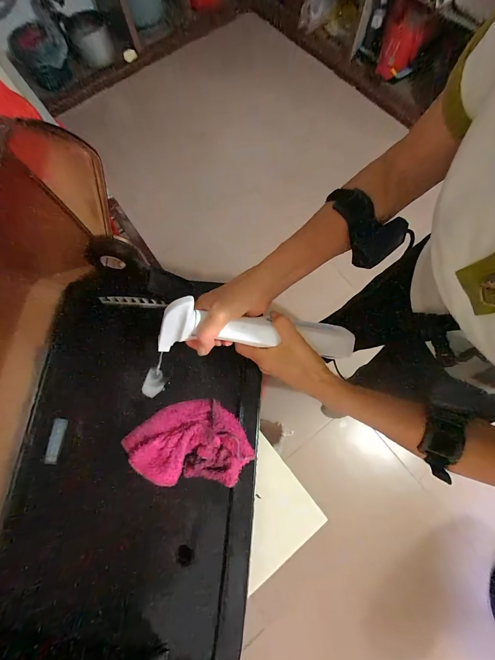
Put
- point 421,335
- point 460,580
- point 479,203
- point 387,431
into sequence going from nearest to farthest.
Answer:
point 479,203 → point 387,431 → point 421,335 → point 460,580

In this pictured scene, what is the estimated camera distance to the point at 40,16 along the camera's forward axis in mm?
1254

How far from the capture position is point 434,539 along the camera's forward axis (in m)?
1.336

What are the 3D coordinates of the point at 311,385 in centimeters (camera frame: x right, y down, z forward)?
(7.7, 6.6, 32.0)

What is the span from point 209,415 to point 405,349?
274 mm

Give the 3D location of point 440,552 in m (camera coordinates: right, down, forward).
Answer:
(0.946, 1.095, 1.308)

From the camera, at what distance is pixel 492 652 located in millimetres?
1045

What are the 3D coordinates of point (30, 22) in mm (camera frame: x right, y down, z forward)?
(-1018, -1446, 1251)

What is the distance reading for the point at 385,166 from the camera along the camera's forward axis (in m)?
0.309

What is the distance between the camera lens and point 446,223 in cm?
23.9

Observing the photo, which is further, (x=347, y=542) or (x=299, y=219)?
(x=347, y=542)

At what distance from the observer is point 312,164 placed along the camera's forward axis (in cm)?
90.2

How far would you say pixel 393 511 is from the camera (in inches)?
56.96

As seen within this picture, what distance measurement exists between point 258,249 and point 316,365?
92.1cm

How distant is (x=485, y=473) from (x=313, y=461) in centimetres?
152.8

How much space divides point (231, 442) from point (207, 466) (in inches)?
1.87

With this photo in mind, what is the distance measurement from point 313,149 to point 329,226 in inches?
27.12

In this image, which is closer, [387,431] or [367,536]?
[387,431]

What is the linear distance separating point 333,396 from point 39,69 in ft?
7.125

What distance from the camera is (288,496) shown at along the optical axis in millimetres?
428

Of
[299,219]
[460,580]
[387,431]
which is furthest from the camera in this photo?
[460,580]

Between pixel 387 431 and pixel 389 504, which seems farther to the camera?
pixel 389 504

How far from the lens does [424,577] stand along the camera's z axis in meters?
1.287
